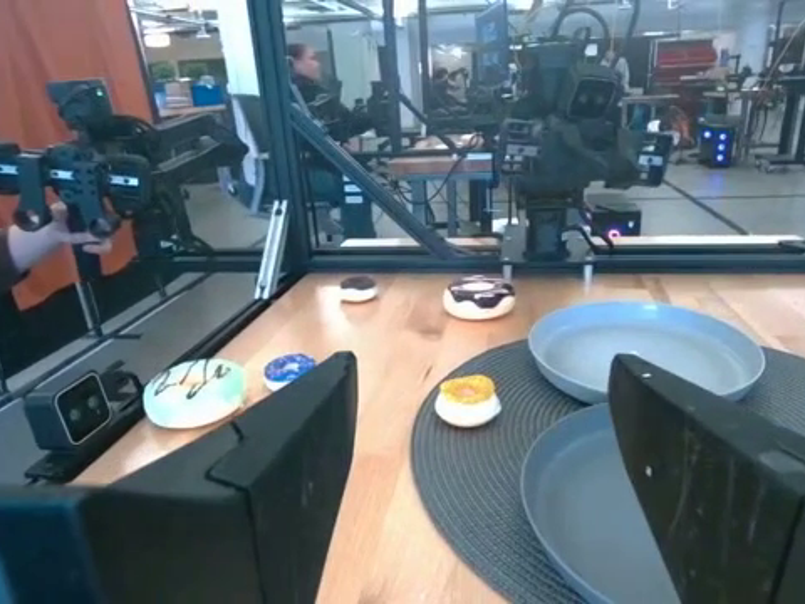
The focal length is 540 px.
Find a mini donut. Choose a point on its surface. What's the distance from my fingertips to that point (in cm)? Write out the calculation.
Where the fingertips would meet: pixel (485, 395), depth ≈ 10.9 cm
Mini donut: pixel (477, 296), depth ≈ 62.5 cm
Ahead = object depth - fingertip depth = 62.5 - 10.9 = 51.6 cm
Right of the fingertips ≈ 4.1 cm
Down from the fingertips ≈ -2.6 cm
Total distance = √(ahead² + right² + down²) = √(51.6² + 4.1² + (-2.6)²) = 51.8 cm
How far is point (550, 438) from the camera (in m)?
0.374
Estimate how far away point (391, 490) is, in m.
0.352
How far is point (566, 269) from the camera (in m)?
0.741
